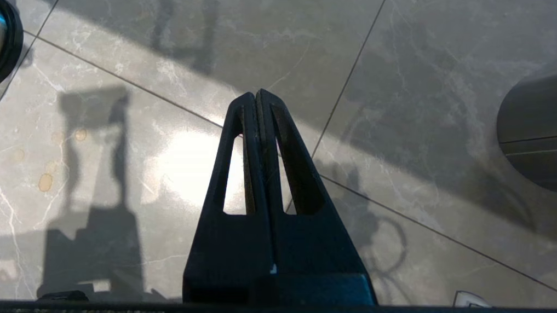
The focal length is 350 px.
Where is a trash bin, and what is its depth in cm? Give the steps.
Position in the image: (536, 119)
Endpoints: (536, 74), (536, 183)
Apparent size = 183 - 74 = 109 px
Physical size ≈ 18.2 cm
Distance from the camera = focal length * physical size / apparent size = 350 * 18.2 / 109 = 58.4 cm
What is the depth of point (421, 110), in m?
0.62
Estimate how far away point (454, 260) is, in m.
0.58
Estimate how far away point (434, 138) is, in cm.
61.2
